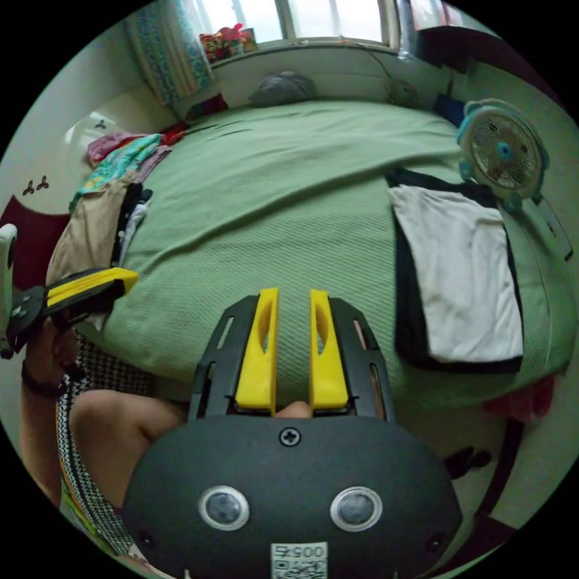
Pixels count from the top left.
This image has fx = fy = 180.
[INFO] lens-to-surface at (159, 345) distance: 29.1 cm
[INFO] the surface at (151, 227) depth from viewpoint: 42.4 cm
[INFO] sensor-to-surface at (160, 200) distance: 47.4 cm
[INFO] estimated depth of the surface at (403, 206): 27.3 cm
